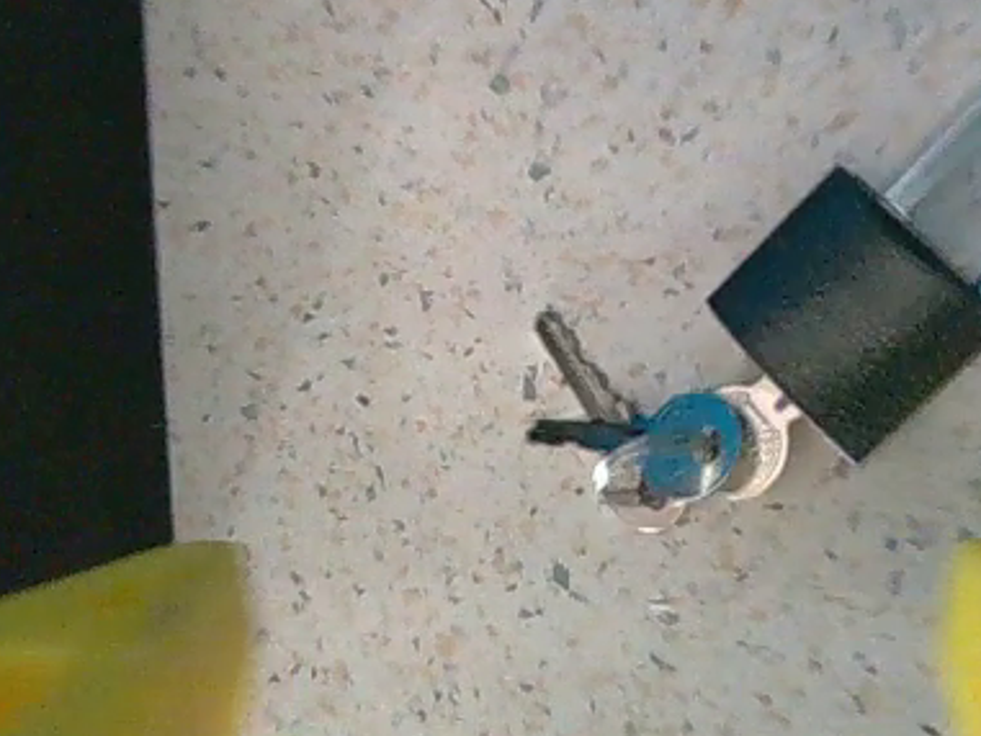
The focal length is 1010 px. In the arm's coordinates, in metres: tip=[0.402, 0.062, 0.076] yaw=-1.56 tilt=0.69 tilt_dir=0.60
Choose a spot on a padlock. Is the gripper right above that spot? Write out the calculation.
Padlock: pixel (848, 310)
Spot straight below the gripper: (772, 485)
Offset right in the picture ~ 0.014 m
Offset up in the picture ~ 0.026 m
Picture right, in the arm's axes = (cos(yaw), sin(yaw)) = (cos(-1.56), sin(-1.56)) = (0.011, -1.000)
Picture up, in the arm's axes = (-sin(yaw), cos(yaw)) = (1.000, 0.011)
Move = offset right * picture right + offset up * picture up = 0.014 * (0.011, -1.000) + 0.026 * (1.000, 0.011) = (0.026, -0.014) m
New position = tip + move = (0.402, 0.062) + (0.026, -0.014) = (0.428, 0.048) m
Length of the move = sqrt(0.026**2 + (-0.014)**2) = 0.030 m
Lined up (within 0.02 m)? 0.030 >= 0.02, so no
